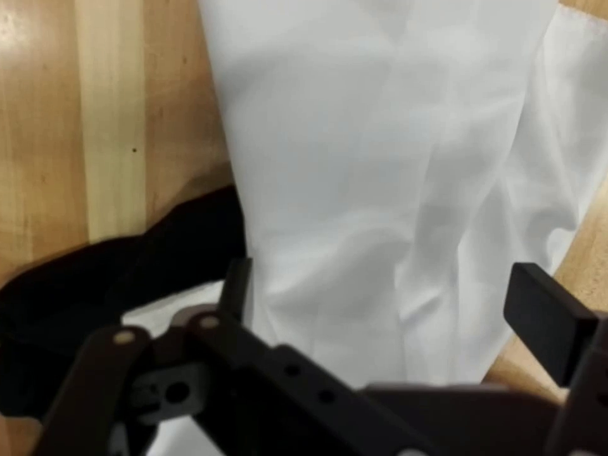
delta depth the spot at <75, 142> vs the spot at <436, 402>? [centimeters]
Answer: 11.1
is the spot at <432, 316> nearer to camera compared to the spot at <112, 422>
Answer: No.
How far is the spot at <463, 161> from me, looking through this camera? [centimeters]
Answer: 18.9
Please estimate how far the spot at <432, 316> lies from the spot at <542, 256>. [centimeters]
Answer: 5.4
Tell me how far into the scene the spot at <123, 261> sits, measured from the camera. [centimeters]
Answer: 21.1
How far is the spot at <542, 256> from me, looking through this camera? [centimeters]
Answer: 20.4
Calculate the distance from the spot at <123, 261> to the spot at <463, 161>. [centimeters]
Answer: 15.5
